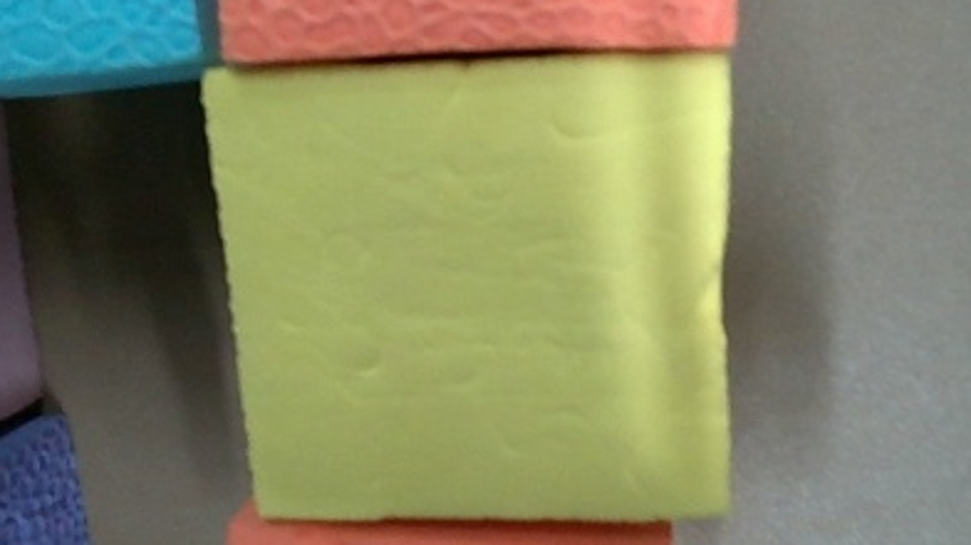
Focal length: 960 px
Can you estimate how wide the matte yellow cube located at x=471, y=288 actually is? Don't use digits.

Six centimetres

